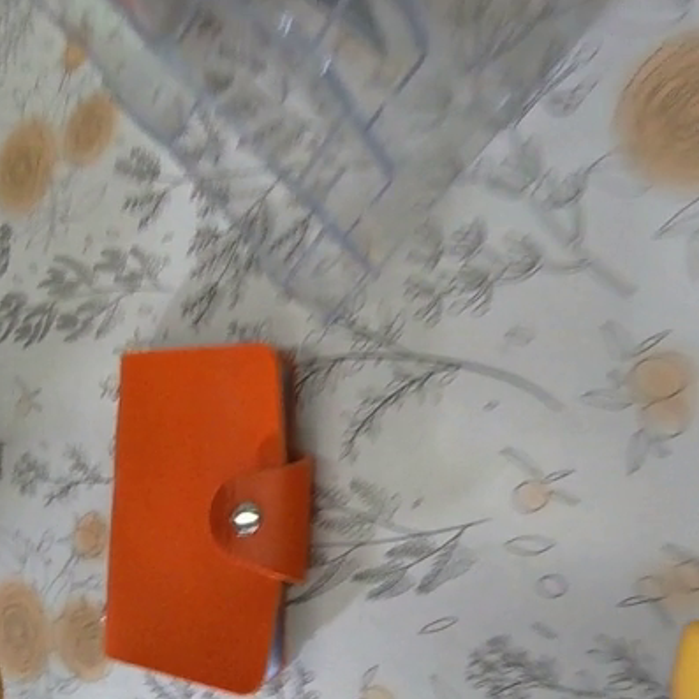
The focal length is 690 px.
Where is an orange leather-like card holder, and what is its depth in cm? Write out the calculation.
Pixel: (212, 492)
Edges: (200, 681), (221, 347)
Size in the image = sqrt((221 - 200)^2 + (681 - 347)^2) = 335 px
Actual size ≈ 10.0 cm
Distance from the camera = focal length * actual size / size in the image = 690 * 10.0 / 335 = 20.6 cm
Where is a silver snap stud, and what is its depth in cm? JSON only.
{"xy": [247, 515], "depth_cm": 19.6}
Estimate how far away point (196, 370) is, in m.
0.22
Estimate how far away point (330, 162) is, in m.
0.21
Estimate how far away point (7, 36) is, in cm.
31.0
